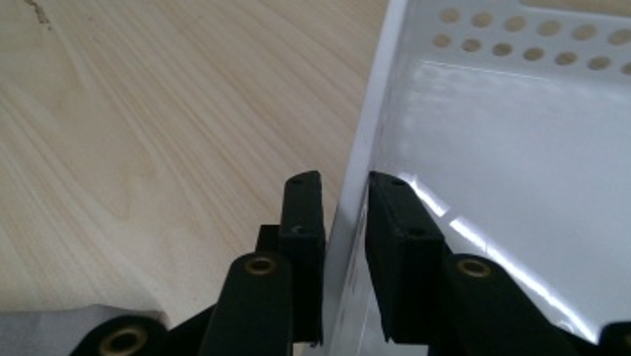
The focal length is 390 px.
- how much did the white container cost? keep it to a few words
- can't tell from the photo
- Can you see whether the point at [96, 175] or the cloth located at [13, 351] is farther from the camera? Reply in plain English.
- Of the point at [96, 175] and the cloth located at [13, 351], the camera is farther from the point at [96, 175].
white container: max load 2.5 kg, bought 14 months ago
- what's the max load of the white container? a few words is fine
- 2.5 kg
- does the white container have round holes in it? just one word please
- yes
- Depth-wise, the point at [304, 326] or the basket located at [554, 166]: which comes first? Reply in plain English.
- Between the point at [304, 326] and the basket located at [554, 166], the one more in the foreground is the point at [304, 326].
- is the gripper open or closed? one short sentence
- the gripper is partly open, with its fingers on either side of the white container's edge.
